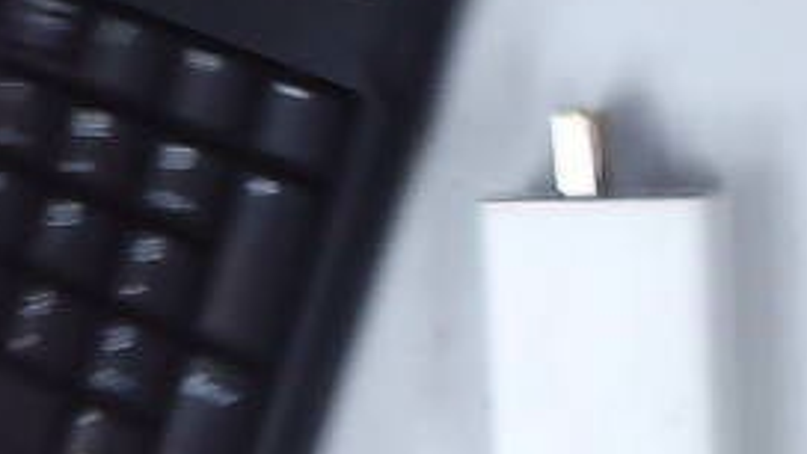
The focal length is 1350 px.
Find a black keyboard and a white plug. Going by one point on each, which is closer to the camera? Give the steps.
Black keyboard: at (16, 75), depth ≈ 27.0 cm
White plug: at (600, 283), depth ≈ 23.4 cm
Comparison: 23.4 < 27.0
Answer: white plug
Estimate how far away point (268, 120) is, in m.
0.259
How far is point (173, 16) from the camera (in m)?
0.262
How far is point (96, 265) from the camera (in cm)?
26.7
